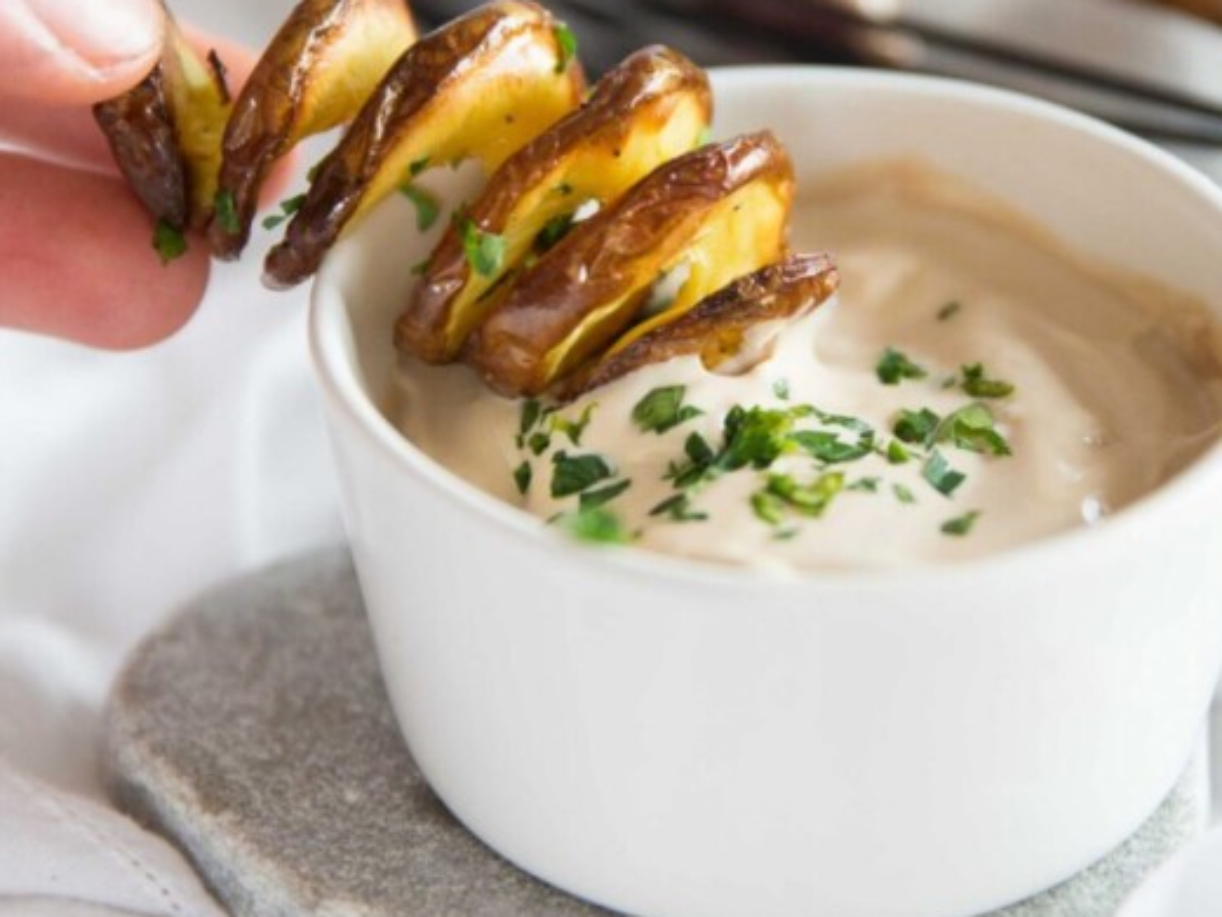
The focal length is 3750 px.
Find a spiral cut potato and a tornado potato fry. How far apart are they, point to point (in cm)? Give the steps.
Spiral cut potato: pixel (541, 217), depth: about 34.1 cm
Tornado potato fry: pixel (555, 191), depth: about 33.8 cm
Offset in the image plane: about 0.3 cm
Depth offset = 34.1 - 33.8 = 0.3 cm
Straight-line distance = sqrt(offset in the image plane^2 + depth offset^2) = sqrt(0.3^2 + 0.3^2) = 0.4 cm
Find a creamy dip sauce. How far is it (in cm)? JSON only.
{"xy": [873, 403], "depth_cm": 34.1}
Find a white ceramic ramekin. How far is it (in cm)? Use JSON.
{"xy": [828, 668], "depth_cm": 30.9}
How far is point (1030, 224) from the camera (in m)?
0.375
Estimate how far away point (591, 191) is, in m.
0.341
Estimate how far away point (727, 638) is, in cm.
30.8
